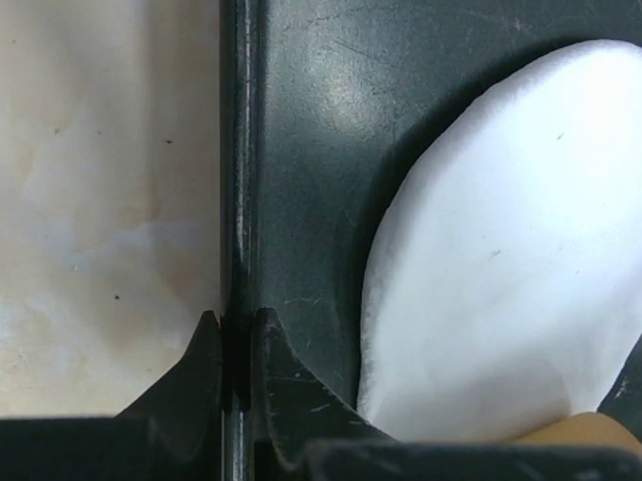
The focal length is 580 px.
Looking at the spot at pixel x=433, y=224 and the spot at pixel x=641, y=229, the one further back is the spot at pixel x=641, y=229.
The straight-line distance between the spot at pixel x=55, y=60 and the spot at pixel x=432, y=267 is 10.8 cm.
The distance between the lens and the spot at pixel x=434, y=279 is 16.6 cm.
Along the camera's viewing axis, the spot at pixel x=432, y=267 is 16.4 cm out.
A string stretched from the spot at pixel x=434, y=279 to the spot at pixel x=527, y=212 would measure 3.2 cm.
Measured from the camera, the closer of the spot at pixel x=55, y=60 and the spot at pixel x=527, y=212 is the spot at pixel x=55, y=60.
